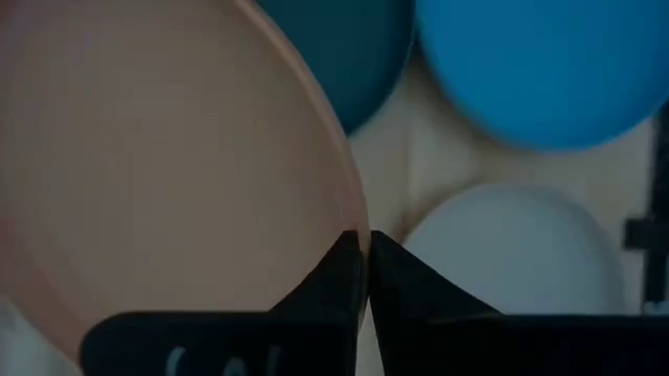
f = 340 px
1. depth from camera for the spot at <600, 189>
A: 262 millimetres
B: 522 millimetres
A
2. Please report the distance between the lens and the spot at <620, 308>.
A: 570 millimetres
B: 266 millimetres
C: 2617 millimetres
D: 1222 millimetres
B
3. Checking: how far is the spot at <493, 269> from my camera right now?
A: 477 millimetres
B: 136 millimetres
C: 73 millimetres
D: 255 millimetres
D
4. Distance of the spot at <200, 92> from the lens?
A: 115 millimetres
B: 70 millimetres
A
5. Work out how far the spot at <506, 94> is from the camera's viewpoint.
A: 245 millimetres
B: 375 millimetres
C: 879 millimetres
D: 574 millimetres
A
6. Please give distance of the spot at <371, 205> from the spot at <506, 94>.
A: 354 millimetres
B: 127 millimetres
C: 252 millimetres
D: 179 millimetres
B
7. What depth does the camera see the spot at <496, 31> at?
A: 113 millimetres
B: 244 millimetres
B
